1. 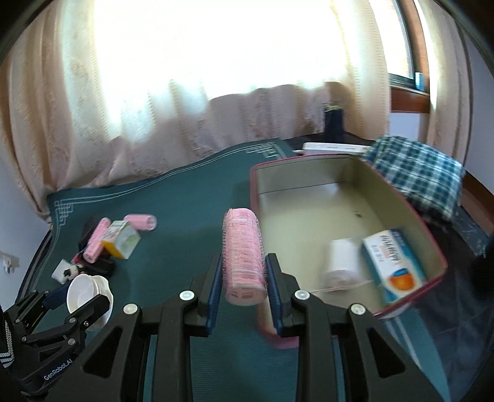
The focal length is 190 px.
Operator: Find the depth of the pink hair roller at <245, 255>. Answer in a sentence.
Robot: It's 4.3 inches away.
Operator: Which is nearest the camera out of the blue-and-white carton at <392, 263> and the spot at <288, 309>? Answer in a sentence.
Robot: The spot at <288, 309> is nearer.
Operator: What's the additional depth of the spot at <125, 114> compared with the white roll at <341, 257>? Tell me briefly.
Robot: Estimated 7.6 inches.
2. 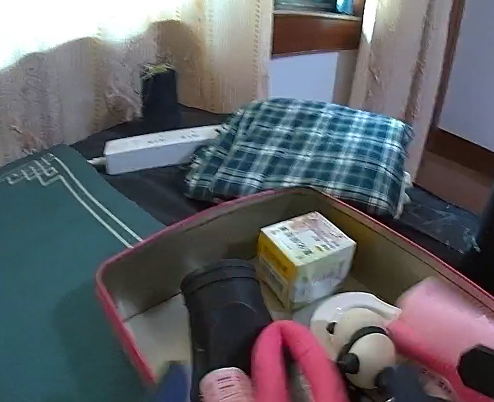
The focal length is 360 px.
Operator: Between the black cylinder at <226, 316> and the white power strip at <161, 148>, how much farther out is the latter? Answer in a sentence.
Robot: It's 9.5 inches deeper.
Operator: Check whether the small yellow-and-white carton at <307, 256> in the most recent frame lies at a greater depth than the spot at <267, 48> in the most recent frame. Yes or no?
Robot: no
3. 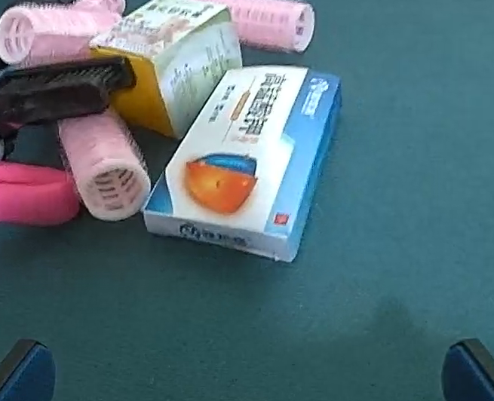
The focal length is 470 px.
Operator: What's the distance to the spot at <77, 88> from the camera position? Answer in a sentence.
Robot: It's roughly 7.0 inches from the lens.
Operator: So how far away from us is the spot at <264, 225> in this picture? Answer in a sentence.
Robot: It's 5.9 inches away.
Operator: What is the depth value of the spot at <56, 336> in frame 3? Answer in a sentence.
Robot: It's roughly 5.9 inches from the lens.
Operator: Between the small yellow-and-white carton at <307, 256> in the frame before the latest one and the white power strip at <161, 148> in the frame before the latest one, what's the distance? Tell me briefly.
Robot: ~10.6 inches
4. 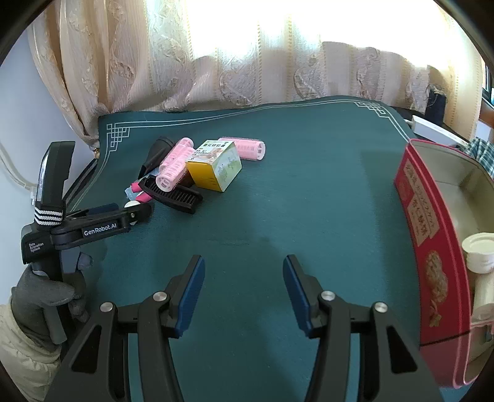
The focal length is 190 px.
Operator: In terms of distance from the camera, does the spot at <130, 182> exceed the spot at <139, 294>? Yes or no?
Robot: yes
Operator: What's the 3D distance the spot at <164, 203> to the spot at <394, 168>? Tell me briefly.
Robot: 12.3 inches
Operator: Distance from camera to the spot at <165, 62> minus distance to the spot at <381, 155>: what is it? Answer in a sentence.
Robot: It's 2.9 inches farther away.
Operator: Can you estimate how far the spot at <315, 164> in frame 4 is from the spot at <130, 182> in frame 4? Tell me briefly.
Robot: About 12.5 inches.
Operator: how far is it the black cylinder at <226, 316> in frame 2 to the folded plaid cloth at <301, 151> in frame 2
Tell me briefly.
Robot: Best guess: 7.7 inches.
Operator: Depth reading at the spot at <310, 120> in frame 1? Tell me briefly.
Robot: 19.2 inches or so.
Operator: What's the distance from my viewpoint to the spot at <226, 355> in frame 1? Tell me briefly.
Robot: Around 5.5 inches.
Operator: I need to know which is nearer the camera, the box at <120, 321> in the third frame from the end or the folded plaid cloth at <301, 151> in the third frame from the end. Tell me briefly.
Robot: The box, it seems.
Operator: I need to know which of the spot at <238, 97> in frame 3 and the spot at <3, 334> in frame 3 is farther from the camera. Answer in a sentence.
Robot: That would be the spot at <238, 97> in frame 3.
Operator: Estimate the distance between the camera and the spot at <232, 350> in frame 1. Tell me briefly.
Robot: 5.7 inches.
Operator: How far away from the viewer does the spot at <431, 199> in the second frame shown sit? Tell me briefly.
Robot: Close to 14.8 inches.
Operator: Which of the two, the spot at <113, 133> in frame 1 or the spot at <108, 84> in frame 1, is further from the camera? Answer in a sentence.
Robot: I'd go with the spot at <113, 133> in frame 1.
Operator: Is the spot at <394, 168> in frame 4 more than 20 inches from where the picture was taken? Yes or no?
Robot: no
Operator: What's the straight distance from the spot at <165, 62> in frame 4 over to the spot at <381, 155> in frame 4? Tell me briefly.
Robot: Estimated: 17.5 inches.
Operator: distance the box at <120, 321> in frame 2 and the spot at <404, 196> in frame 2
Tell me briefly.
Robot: About 12.4 inches, straight-line.
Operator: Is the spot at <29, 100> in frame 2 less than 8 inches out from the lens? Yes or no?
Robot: no
